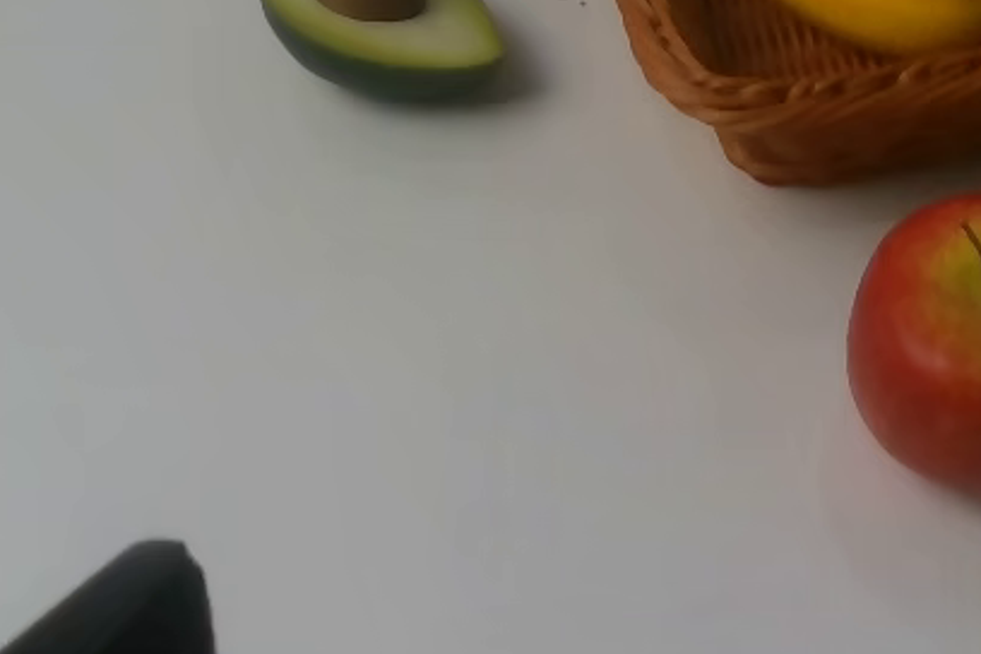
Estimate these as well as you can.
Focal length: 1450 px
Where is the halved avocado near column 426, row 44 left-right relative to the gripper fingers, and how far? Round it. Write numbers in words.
left seven centimetres
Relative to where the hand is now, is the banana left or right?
right
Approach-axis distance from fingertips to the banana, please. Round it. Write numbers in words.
thirty-six centimetres
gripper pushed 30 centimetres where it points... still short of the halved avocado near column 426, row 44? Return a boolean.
true
